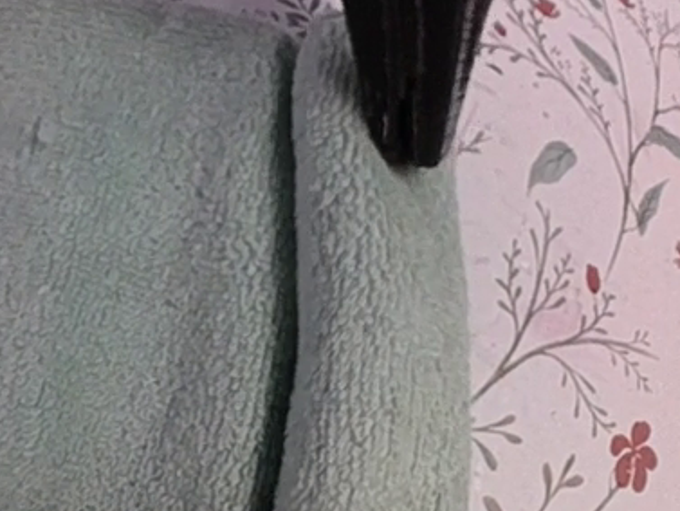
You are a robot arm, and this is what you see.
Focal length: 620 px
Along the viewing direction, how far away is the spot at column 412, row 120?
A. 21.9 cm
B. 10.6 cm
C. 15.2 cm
B. 10.6 cm

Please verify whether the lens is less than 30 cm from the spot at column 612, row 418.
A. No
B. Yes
B. Yes

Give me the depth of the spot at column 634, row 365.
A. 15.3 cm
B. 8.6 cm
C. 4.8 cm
A. 15.3 cm

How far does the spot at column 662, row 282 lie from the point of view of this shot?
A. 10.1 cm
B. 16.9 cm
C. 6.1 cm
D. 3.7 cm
B. 16.9 cm

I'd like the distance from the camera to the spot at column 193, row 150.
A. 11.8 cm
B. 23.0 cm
A. 11.8 cm

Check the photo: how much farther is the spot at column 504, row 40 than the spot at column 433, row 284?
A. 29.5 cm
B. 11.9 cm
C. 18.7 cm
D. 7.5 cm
D. 7.5 cm

